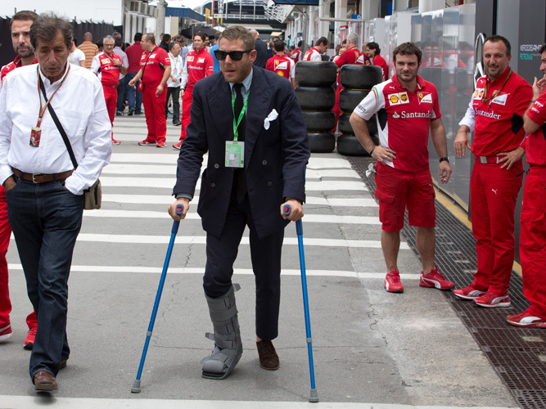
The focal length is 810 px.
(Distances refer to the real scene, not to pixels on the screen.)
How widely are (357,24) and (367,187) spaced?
1884cm

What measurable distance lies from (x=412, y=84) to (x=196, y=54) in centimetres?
905

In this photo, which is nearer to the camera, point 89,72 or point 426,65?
point 89,72

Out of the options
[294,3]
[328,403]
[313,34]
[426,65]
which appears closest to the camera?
[328,403]

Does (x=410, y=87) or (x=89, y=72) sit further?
(x=410, y=87)

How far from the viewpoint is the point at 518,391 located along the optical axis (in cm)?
470

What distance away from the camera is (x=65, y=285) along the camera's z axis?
4.62m

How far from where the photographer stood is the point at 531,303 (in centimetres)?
638

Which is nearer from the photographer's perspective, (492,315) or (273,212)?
(273,212)

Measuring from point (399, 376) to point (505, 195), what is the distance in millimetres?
2123

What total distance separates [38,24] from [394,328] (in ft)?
10.4

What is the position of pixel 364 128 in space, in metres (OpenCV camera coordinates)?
(0.77, -0.64, 6.85)

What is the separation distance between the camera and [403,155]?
265 inches

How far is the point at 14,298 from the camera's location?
20.7 ft

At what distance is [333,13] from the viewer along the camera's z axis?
48.3 meters

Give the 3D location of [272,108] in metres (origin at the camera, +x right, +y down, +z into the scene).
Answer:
(0.00, -0.56, 4.73)

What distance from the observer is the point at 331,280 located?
7.11m

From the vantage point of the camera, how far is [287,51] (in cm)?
3008

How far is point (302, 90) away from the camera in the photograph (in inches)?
587

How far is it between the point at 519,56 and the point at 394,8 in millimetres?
21112

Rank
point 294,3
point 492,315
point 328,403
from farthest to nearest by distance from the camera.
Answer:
point 294,3, point 492,315, point 328,403

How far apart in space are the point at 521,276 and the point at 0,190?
4.63 m

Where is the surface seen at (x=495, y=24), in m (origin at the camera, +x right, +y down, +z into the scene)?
(2.35, -1.90, 8.61)
